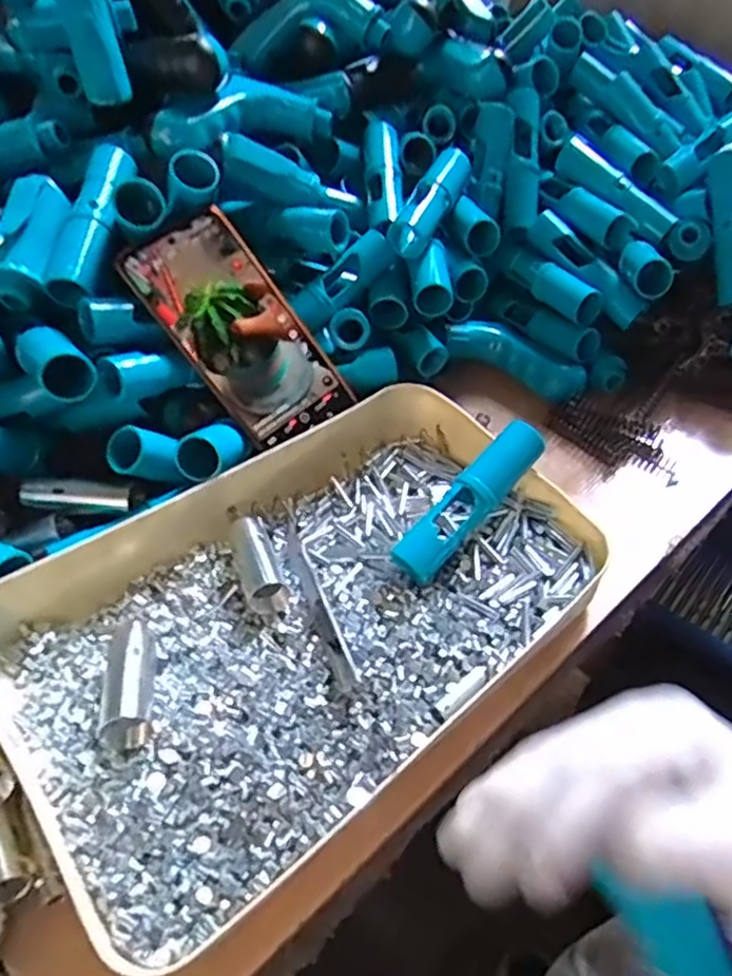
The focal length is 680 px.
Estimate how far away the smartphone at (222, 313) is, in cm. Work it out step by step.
Edge pixels: (166, 233), (310, 429)
Actual size across the line of sight: about 16.4 cm
Size in pixels = sqrt((310 - 166)^2 + (429 - 233)^2) = 243 px
Distance = focal length * actual size / size in pixels = 680 * 16.4 / 243 = 45.9 cm
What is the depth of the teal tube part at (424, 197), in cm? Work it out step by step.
Edge pixels: (464, 153), (396, 254)
Actual size across the line of sight: about 9.6 cm
Size in pixels = sqrt((464 - 396)^2 + (254 - 153)^2) = 122 px
Distance = focal length * actual size / size in pixels = 680 * 9.6 / 122 = 53.5 cm
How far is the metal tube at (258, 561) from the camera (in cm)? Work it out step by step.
Edge pixels: (240, 516), (273, 617)
Actual size across the line of sight: about 6.5 cm
Size in pixels = sqrt((273 - 240)^2 + (617 - 516)^2) = 106 px
Distance = focal length * actual size / size in pixels = 680 * 6.5 / 106 = 41.7 cm
